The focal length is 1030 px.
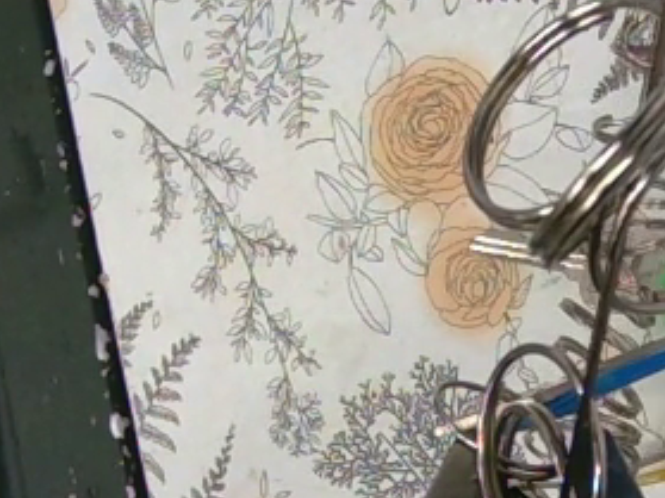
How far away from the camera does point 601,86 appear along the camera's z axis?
256 mm

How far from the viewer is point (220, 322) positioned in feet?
1.007

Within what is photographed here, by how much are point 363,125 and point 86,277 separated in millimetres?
102

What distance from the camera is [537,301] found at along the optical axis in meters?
0.259

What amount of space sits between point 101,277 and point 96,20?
0.259 feet

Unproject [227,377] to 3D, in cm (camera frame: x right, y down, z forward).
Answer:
(-2.9, 3.7, 30.4)

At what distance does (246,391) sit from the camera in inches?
11.83

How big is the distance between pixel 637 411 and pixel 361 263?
0.283 ft

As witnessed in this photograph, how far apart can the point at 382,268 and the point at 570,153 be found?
6.0 cm

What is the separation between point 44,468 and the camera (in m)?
0.334

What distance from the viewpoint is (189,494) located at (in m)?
0.307

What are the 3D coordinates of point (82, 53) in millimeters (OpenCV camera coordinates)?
(-74, -59, 342)

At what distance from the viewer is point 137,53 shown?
33.1cm

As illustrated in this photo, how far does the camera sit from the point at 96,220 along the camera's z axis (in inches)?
13.11

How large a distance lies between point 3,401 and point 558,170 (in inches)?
7.57

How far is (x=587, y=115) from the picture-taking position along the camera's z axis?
0.844 feet

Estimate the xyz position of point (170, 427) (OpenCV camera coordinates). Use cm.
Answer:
(-4.6, 5.3, 31.2)

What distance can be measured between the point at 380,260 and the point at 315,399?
0.139 feet
